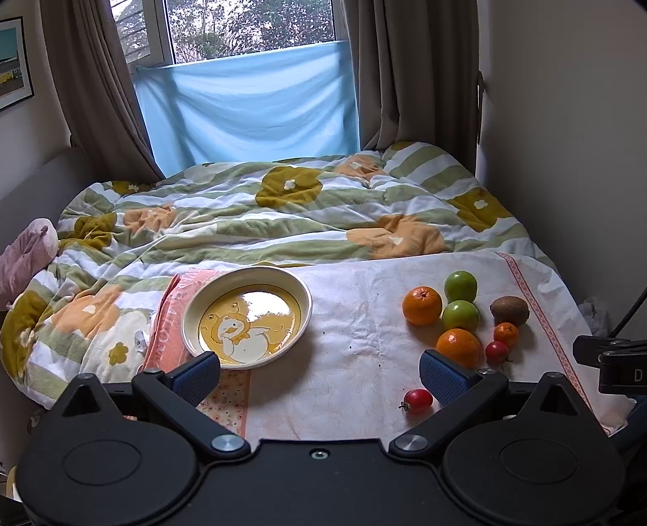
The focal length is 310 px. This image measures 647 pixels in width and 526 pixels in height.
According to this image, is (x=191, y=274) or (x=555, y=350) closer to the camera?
(x=555, y=350)

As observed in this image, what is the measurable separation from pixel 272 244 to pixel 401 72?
92.4 cm

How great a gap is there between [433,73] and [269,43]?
82.2cm

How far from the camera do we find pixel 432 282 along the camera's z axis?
50.4cm

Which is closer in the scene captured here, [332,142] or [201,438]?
[201,438]

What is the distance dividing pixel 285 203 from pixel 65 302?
2.757 feet

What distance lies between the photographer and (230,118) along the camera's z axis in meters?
1.496

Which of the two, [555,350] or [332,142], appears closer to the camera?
[555,350]

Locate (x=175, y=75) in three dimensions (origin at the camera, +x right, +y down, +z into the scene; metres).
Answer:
(-0.774, -1.012, 1.300)

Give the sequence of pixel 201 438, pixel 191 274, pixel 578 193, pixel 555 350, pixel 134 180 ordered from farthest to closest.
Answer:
pixel 134 180, pixel 578 193, pixel 191 274, pixel 555 350, pixel 201 438

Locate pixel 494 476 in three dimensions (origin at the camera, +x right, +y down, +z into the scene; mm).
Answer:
(34, 41, 43)

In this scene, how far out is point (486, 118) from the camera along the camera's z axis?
50.15 inches

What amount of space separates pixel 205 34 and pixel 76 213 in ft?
3.589

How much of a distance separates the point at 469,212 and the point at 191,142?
1452 millimetres

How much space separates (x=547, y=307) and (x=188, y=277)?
667 mm

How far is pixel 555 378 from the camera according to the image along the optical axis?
7.7 centimetres

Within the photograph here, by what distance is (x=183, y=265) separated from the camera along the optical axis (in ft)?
3.042

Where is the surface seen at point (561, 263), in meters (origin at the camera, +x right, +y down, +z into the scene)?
(0.878, -0.014, 0.905)

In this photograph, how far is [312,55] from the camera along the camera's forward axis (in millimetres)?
1322

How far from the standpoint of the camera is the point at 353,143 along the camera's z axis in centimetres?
162.6

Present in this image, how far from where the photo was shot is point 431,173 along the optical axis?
1.170 meters

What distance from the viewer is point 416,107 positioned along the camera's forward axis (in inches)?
48.52

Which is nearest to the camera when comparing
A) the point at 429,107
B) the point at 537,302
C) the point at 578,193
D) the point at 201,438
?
the point at 201,438
